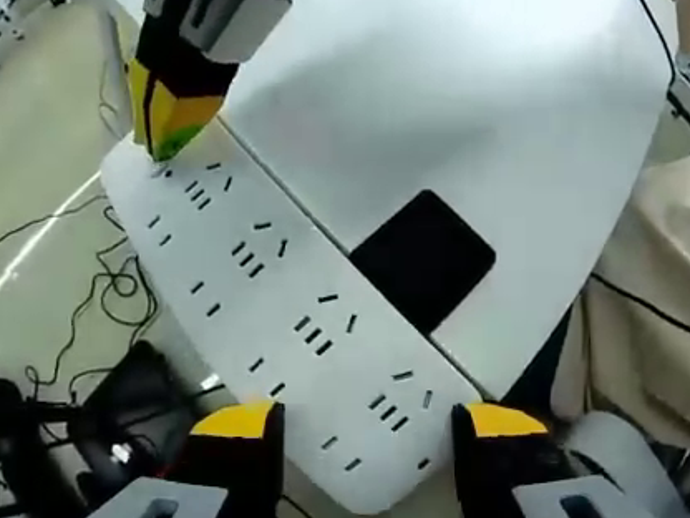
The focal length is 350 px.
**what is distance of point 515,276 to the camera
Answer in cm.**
15.7 cm

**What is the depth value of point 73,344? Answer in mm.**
828 mm

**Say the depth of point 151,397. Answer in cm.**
75.3 cm

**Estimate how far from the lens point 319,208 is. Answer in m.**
0.165 m

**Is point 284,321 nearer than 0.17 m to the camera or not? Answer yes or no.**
Yes

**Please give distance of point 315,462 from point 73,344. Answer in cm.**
112.0 cm

